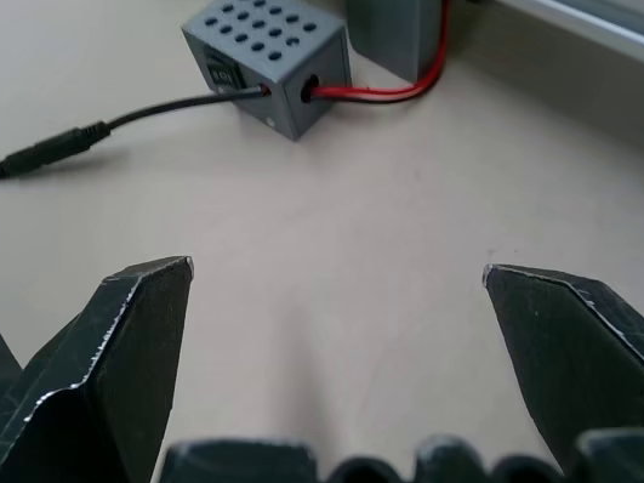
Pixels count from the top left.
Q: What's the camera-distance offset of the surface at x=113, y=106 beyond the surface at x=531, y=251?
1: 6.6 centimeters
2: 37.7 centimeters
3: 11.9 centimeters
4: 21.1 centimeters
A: 1
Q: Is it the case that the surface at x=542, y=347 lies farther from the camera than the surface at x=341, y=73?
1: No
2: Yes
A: 1
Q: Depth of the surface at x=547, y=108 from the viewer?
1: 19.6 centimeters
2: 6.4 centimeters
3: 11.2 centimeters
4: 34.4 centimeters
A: 1
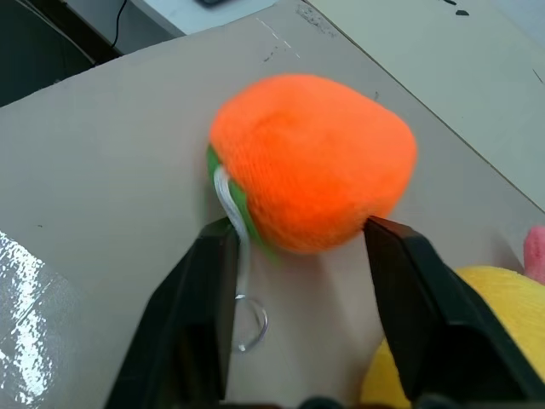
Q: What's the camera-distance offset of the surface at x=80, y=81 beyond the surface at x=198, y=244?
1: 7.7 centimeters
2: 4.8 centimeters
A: 2
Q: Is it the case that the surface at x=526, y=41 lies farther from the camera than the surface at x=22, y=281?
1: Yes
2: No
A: 1
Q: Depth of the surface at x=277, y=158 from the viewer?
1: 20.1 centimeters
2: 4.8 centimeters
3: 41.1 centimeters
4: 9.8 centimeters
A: 4
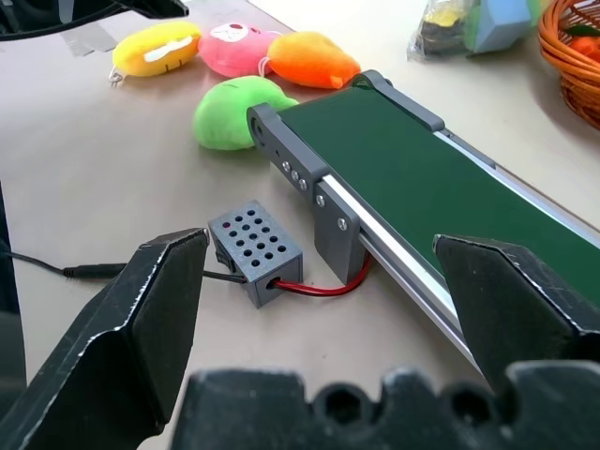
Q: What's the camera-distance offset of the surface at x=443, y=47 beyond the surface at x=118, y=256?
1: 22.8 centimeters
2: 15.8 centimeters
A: 2
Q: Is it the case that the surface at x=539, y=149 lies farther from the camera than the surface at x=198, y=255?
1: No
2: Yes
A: 2
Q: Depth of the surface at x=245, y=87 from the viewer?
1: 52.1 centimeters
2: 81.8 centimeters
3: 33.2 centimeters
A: 3
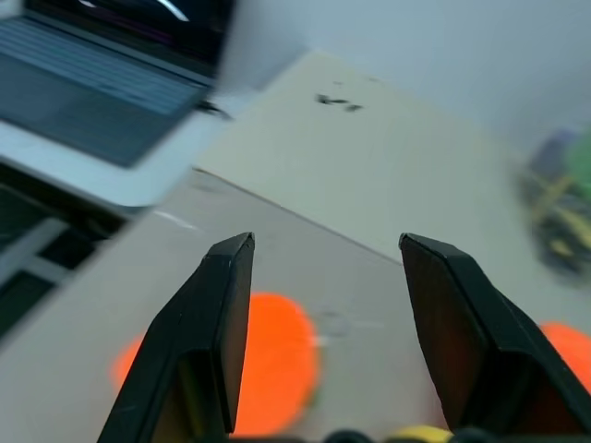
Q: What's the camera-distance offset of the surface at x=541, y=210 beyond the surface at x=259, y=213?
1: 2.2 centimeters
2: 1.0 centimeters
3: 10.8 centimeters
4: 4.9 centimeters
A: 3
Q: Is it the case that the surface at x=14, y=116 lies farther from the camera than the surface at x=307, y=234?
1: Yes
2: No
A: 1
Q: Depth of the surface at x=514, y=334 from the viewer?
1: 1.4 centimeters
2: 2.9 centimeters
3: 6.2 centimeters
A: 3
